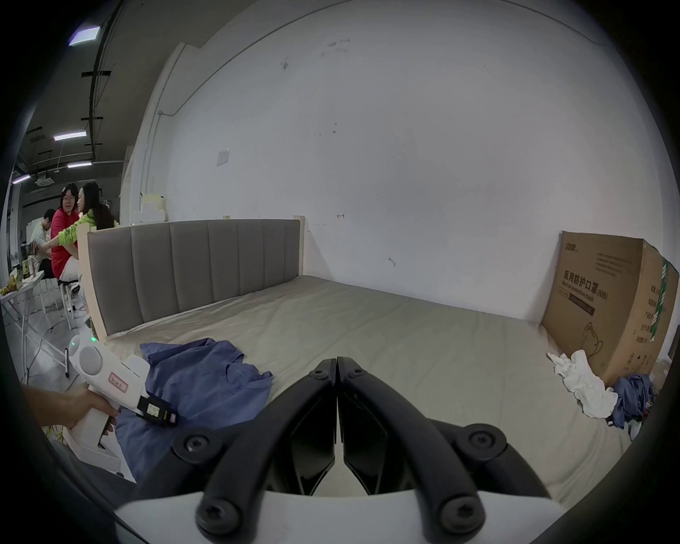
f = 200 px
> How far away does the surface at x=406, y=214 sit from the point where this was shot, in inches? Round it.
39
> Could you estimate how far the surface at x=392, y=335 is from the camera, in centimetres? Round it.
64
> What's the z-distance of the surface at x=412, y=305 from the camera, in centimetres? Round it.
91
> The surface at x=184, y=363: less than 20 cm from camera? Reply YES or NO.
NO
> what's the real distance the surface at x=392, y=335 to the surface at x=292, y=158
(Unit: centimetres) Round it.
128
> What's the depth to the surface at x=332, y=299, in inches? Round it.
36
